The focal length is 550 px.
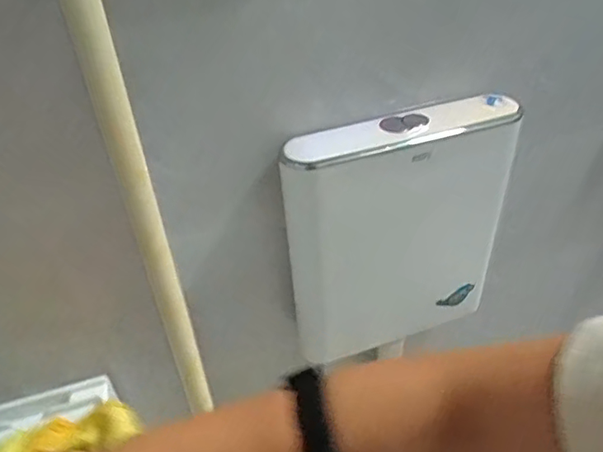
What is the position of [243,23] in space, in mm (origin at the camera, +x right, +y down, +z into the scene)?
(-78, -273, 737)

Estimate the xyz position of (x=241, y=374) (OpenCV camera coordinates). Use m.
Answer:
(-0.102, 0.251, 0.927)

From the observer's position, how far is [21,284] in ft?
1.276

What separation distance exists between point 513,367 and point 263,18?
56.3 centimetres

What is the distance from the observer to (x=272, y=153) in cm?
74.1

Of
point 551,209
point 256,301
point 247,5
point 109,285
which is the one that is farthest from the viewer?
point 551,209

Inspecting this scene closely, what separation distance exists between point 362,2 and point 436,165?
28.1 centimetres

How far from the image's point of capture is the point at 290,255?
0.851m

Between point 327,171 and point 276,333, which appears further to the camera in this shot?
point 276,333

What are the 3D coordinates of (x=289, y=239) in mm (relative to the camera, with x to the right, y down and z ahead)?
(-17, 21, 832)

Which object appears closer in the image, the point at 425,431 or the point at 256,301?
the point at 425,431

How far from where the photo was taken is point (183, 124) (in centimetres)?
74.4

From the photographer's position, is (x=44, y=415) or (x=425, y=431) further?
(x=44, y=415)

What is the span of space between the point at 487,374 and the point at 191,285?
2.069 feet

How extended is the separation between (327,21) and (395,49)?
9.5 cm

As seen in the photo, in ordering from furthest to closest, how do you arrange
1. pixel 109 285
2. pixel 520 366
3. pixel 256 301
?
pixel 256 301
pixel 109 285
pixel 520 366

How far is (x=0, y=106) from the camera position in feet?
1.070

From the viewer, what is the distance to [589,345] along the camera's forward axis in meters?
0.250

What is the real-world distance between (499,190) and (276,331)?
42.8 cm

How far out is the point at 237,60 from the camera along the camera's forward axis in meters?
0.800

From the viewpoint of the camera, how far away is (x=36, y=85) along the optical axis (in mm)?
320

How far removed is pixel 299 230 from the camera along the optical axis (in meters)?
0.822

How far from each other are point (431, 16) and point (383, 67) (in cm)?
14.7
